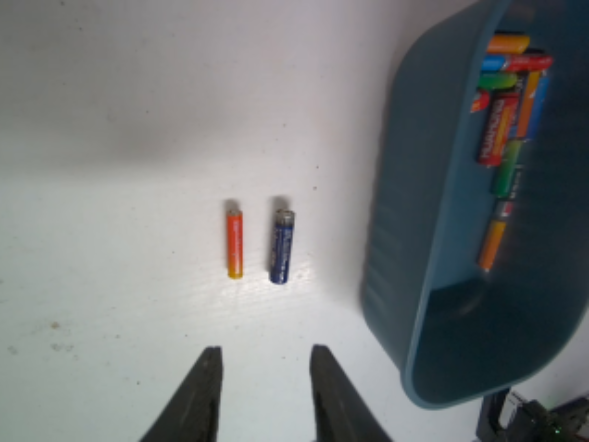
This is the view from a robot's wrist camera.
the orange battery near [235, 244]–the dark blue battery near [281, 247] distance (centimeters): 3.0
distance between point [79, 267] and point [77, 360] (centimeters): 6.4
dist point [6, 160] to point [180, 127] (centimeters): 8.5
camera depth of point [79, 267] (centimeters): 13.3
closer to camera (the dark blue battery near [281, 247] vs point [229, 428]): dark blue battery near [281, 247]
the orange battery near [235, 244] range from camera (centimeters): 15.5
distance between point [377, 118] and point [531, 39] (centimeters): 12.2
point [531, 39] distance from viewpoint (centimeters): 18.9
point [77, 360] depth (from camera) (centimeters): 14.9
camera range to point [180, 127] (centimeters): 13.1
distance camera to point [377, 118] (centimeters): 17.3
